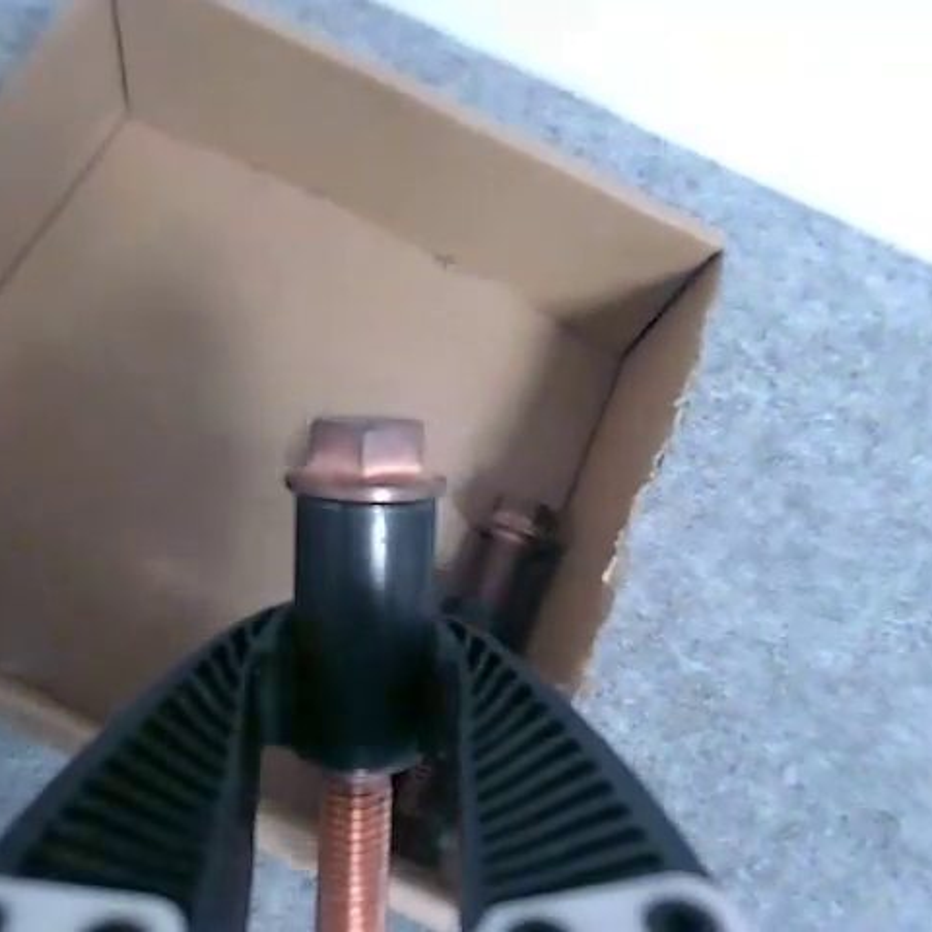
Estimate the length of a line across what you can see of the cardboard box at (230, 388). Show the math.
Real span ≈ 15.1 cm
Opposite edges: (71, 748), (373, 69)
Span in pixels = √((373 - 71)² + (748 - 69)²) = 743 px
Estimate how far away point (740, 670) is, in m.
0.219
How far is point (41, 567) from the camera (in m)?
0.198
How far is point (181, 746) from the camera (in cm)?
9.4
